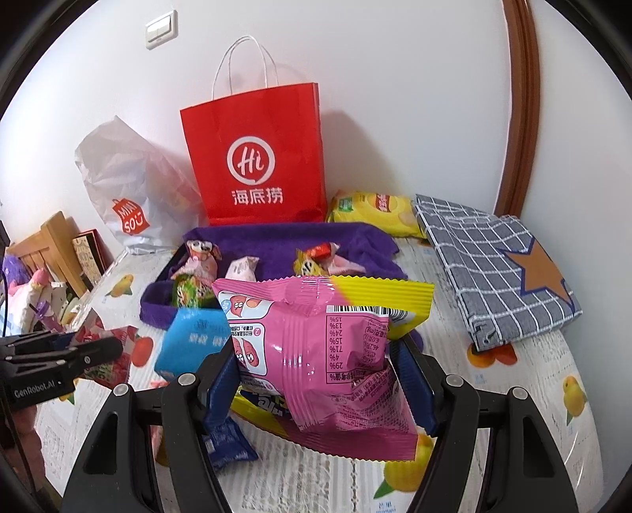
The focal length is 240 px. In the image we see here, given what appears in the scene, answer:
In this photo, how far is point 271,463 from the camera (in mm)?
170

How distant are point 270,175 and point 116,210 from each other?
35.8 cm

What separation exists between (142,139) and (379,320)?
0.507 meters

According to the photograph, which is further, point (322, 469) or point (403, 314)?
point (322, 469)

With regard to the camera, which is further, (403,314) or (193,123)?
(193,123)

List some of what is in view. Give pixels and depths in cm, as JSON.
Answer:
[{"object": "small blue packet", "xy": [226, 441], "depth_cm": 17.1}, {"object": "folded checked cloth", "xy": [493, 267], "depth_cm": 33.0}, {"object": "yellow chip bag", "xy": [373, 210], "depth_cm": 43.3}]

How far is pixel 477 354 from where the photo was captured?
0.776 feet

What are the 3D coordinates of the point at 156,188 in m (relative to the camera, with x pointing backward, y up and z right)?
(-0.359, 0.149, -0.306)

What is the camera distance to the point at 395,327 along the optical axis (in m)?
0.101

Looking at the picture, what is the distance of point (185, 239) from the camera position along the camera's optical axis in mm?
408

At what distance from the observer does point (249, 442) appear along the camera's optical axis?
0.187 m

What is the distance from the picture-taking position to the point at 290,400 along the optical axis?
0.086m

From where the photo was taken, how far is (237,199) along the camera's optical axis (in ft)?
1.327

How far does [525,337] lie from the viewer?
227 mm

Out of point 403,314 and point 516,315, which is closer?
point 403,314

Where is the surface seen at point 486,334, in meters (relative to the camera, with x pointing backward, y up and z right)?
(-0.234, -0.079, 0.197)

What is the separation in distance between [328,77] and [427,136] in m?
0.232

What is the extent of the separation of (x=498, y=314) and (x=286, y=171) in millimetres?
374
